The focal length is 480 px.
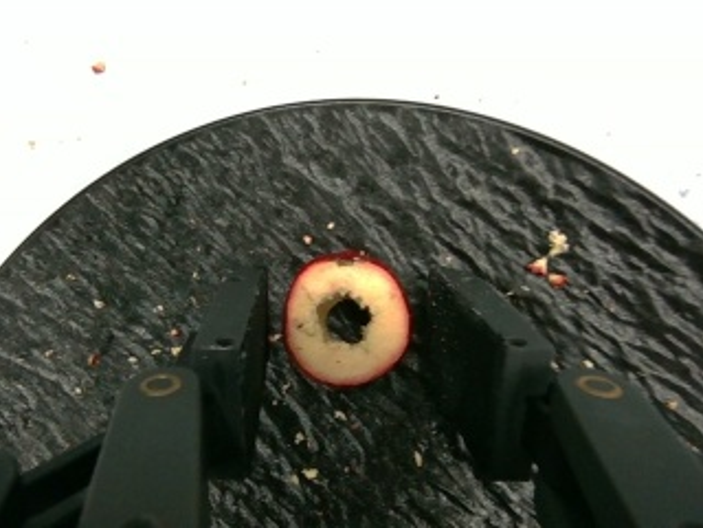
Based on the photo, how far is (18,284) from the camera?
0.109 m

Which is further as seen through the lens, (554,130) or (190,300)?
(554,130)

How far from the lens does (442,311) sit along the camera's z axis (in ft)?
0.302

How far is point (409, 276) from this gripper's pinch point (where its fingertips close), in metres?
0.017

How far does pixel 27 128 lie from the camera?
140mm

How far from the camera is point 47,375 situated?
0.110 metres

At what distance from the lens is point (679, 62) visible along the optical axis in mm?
141

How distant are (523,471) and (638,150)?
10.1 centimetres

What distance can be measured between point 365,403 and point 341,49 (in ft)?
0.336

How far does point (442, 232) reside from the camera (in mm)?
116

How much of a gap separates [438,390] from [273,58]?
106 millimetres

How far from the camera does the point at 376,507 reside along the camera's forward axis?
0.364 ft

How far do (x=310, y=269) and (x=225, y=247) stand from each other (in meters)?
0.028

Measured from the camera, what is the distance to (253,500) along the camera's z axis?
111 millimetres

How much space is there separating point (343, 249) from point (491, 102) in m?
0.063

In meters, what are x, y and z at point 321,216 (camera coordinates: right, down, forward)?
(-0.008, -0.012, 0.118)

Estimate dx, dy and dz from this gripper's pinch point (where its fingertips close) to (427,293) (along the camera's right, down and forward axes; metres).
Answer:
(0.020, -0.001, 0.004)

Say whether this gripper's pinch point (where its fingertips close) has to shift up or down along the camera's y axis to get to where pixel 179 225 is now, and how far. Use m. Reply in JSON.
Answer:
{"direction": "up", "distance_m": 0.018}

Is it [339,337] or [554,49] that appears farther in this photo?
[554,49]

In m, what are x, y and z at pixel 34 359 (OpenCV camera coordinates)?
(-0.078, 0.024, 0.109)

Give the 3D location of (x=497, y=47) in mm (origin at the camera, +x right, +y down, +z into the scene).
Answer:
(42, -63, 143)

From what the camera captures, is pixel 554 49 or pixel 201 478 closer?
pixel 201 478

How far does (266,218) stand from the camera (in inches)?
4.63

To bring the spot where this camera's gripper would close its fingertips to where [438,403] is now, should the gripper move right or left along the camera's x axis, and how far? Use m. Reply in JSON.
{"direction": "right", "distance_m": 0.022}

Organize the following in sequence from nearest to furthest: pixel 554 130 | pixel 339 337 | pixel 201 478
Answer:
pixel 201 478
pixel 339 337
pixel 554 130

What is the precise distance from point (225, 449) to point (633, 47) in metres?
0.151

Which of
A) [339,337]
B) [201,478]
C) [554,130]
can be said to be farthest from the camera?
[554,130]
